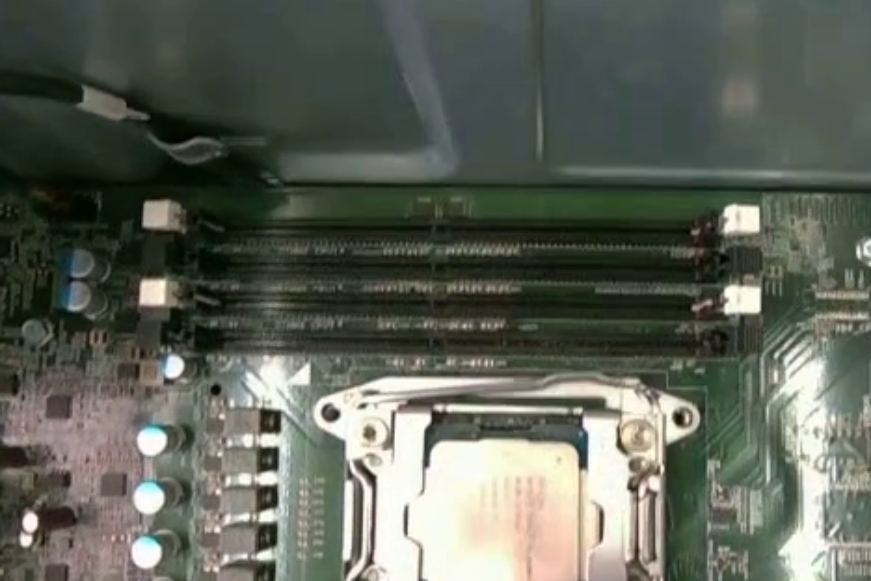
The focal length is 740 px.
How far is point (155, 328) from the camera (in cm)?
18.2
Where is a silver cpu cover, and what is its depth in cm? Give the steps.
Position in the image: (516, 520)
Endpoints: (345, 523), (664, 519)
Apparent size = sqrt((664 - 345)^2 + (523 - 519)^2) = 319 px
Physical size ≈ 8.2 cm
Depth = focal length * physical size / apparent size = 740 * 8.2 / 319 = 19.0 cm
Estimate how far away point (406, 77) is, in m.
0.148
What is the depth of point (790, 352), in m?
0.200
